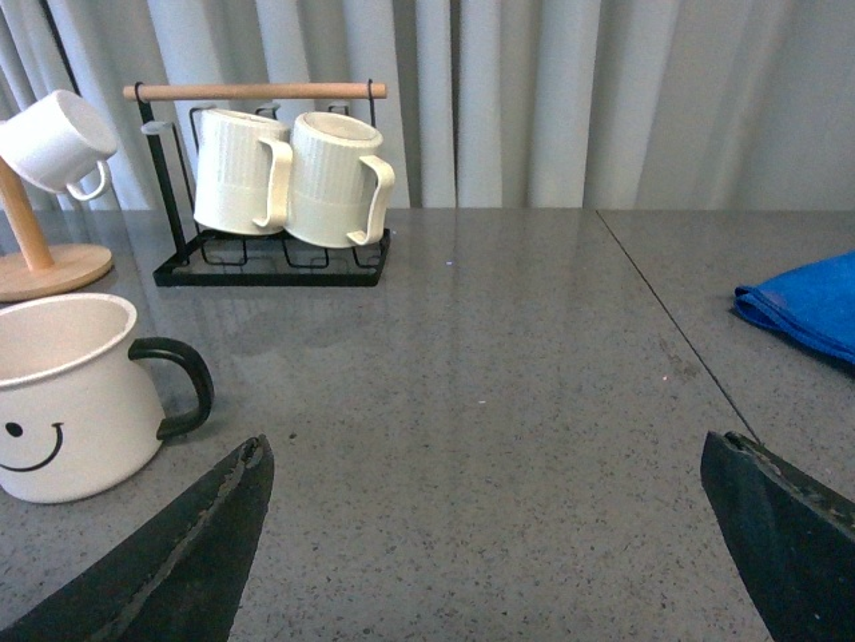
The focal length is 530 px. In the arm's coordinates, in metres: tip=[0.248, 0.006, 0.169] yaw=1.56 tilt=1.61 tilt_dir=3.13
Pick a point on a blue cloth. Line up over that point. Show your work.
Blue cloth: pixel (807, 309)
Spot straight below the gripper: below the image
Error right in the image ≈ 0.296 m
Error up in the image ≈ 0.309 m
Image right, in the arm's axes = (cos(yaw), sin(yaw)) = (cos(1.56), sin(1.56)) = (0.011, 1.000)
Image up, in the arm's axes = (-sin(yaw), cos(yaw)) = (-1.000, 0.011)
Move = error right × image right + error up × image up = 0.296 × (0.011, 1.000) + 0.309 × (-1.000, 0.011) = (-0.306, 0.299) m
Target = tip + move = (0.248, 0.006) + (-0.306, 0.299) = (-0.058, 0.305) m
Distance to move = √((-0.306)² + 0.299²) = 0.428 m
Lined up already (within 0.02 m)? 0.428 ≥ 0.02, so no
